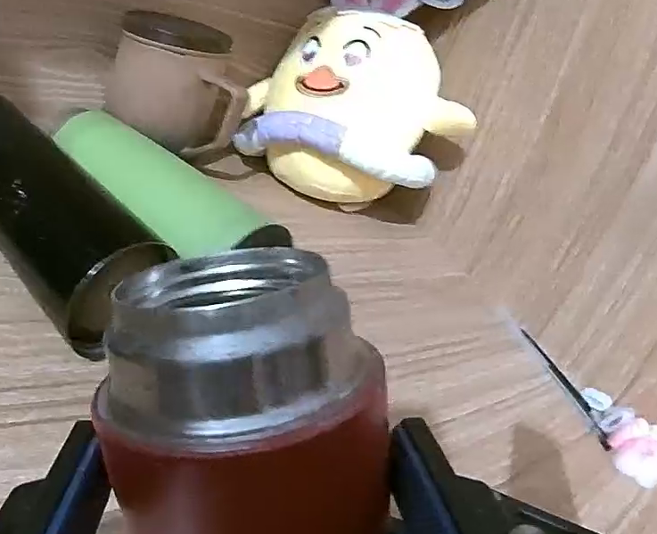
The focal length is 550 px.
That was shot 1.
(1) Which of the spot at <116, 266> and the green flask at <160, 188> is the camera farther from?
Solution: the green flask at <160, 188>
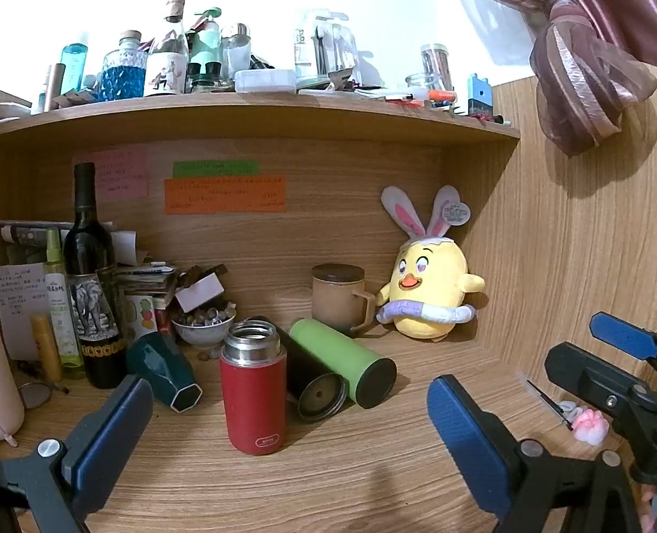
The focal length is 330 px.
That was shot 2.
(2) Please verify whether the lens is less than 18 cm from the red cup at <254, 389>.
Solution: nope
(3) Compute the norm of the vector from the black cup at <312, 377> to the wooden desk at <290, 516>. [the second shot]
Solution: 15.1 cm
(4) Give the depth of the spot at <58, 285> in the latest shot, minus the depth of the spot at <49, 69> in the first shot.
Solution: -7.3 cm
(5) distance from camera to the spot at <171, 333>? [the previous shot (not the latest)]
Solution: 8.5 cm
